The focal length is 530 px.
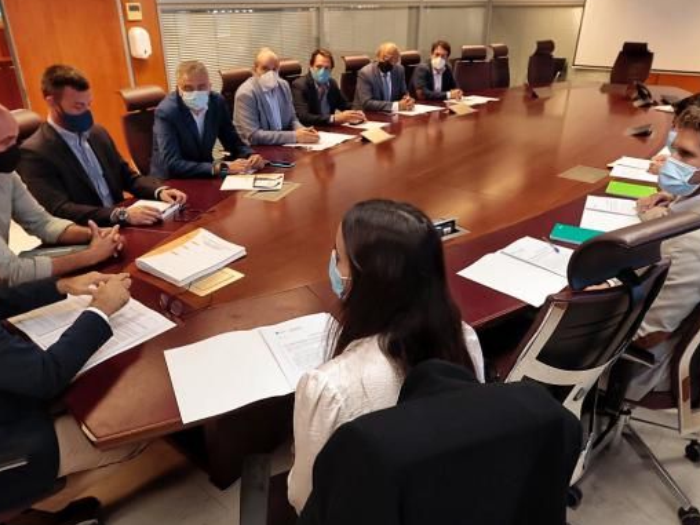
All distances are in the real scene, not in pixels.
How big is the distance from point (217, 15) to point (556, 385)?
16.3 ft

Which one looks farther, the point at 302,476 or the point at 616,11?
the point at 616,11

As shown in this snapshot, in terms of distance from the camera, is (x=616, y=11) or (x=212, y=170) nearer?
(x=212, y=170)

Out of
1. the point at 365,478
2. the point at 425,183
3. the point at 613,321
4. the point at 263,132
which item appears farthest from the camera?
the point at 263,132

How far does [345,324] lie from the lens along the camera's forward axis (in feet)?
3.16

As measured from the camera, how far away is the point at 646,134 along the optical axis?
3.69 metres

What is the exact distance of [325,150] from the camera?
128 inches

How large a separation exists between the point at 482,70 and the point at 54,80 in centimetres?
477

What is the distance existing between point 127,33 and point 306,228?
3578 mm

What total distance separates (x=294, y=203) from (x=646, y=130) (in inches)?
109

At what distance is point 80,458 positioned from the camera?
1.38m

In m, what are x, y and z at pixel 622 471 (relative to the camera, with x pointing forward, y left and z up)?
(1.98, -1.02, -0.79)

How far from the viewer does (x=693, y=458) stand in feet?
6.56

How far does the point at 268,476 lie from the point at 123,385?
16.0 inches

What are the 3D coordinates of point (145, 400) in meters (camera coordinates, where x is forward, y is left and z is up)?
(1.17, 0.46, -0.31)

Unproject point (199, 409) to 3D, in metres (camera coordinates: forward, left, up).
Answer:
(1.14, 0.33, -0.32)

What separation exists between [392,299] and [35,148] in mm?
2026

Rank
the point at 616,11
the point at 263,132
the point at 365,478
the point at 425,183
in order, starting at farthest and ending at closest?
the point at 616,11
the point at 263,132
the point at 425,183
the point at 365,478

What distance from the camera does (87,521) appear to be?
164 centimetres

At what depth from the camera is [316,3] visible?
5994 mm

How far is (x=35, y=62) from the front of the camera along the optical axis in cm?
413

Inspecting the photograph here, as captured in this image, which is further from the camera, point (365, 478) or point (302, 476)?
point (302, 476)

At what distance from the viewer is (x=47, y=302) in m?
1.55
